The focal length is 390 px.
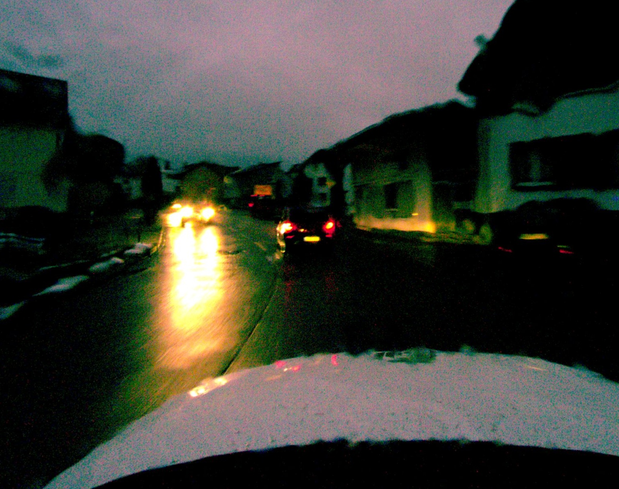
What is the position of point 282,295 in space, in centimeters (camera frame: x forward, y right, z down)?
(728, -40, 87)

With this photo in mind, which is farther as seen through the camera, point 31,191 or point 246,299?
point 31,191

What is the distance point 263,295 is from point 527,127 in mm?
9415

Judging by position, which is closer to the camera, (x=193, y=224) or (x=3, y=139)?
(x=3, y=139)

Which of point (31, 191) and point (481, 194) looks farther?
point (31, 191)

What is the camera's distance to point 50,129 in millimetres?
24381

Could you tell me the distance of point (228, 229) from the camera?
47.7 meters

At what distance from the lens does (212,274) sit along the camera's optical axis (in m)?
9.60

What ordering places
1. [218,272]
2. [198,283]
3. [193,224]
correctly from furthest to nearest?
1. [193,224]
2. [218,272]
3. [198,283]

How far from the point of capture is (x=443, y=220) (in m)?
15.1

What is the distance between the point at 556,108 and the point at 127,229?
1374 centimetres

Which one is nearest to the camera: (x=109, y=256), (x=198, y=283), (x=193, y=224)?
(x=198, y=283)

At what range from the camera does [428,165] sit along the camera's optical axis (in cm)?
1497

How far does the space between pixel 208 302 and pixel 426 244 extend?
9892 millimetres

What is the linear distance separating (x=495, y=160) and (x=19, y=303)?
471 inches

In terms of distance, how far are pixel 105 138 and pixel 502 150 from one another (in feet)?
122

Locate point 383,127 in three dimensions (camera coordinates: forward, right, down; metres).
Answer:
(14.72, 2.91, -4.53)

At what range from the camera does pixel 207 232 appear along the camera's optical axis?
27905 millimetres

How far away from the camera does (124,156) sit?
3316cm

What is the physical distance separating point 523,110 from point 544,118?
2.70 feet

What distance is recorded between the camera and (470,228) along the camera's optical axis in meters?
13.7

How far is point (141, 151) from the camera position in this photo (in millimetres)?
33282

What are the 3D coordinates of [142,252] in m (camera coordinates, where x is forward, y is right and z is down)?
(13.91, -5.00, 0.16)
